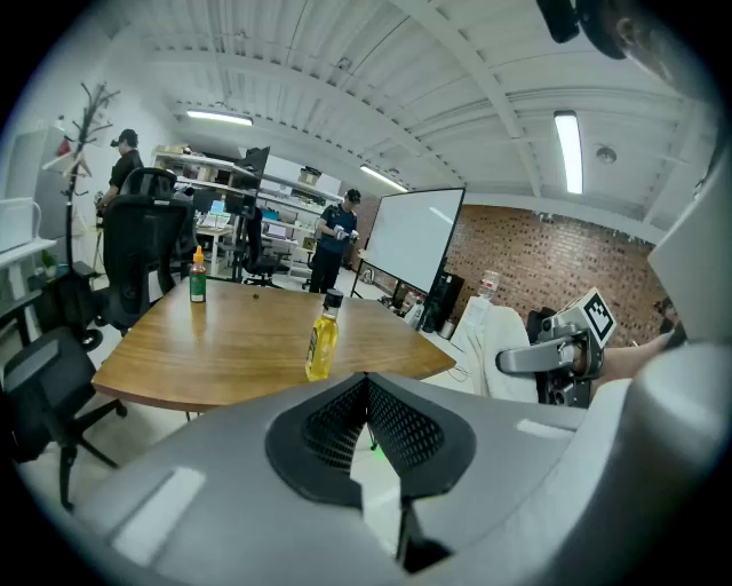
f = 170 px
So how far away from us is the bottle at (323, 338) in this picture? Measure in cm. Around 31.7 cm.
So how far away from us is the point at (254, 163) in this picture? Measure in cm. Around 134.0 cm.
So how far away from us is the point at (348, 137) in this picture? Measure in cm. Around 257.4 cm.
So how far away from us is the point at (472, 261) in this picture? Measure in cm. Around 277.7 cm.
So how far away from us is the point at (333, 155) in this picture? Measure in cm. Around 306.4 cm.
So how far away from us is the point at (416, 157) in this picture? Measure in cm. Around 264.2 cm.
